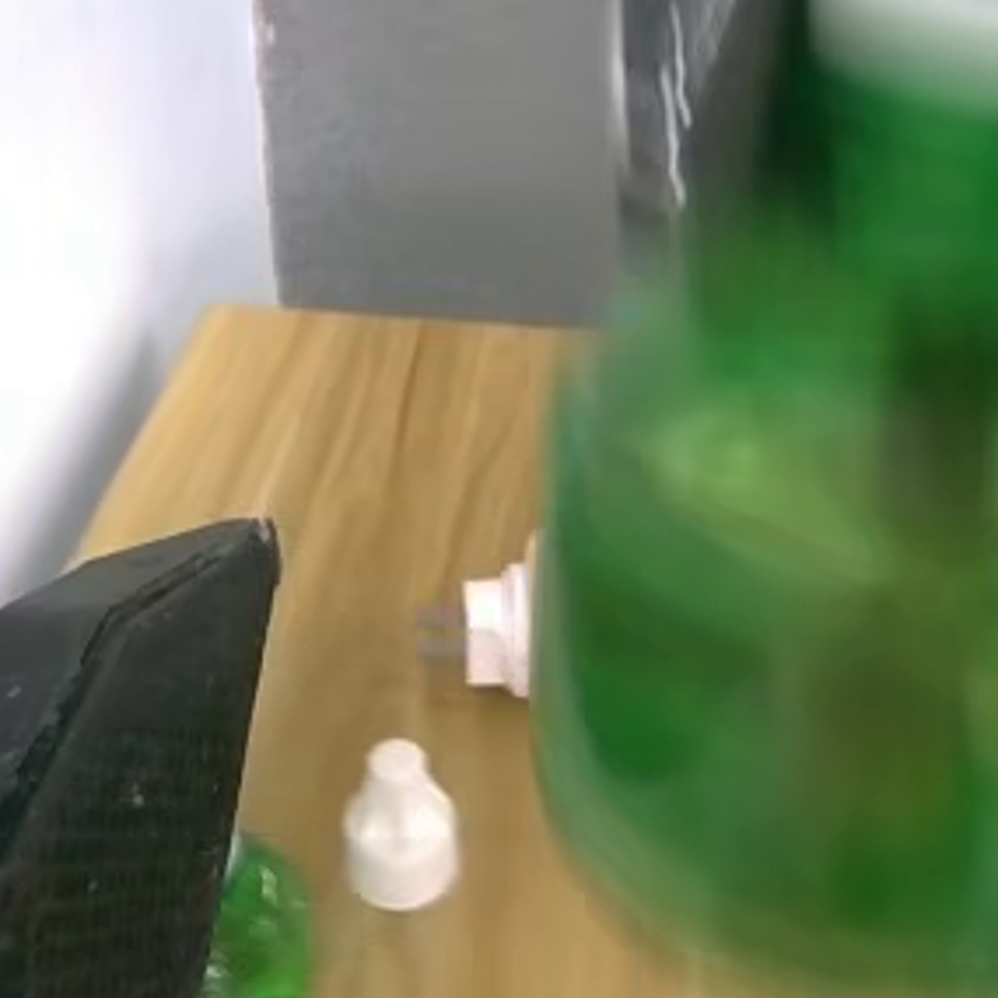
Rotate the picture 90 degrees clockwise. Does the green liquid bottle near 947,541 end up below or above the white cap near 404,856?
below

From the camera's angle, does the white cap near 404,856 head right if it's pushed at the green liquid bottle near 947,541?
yes

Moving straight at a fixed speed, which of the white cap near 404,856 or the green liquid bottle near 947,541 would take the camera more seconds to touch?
the white cap

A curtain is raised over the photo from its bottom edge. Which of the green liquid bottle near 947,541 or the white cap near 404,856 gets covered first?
the white cap

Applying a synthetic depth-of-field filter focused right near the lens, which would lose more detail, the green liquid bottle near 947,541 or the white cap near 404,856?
the white cap

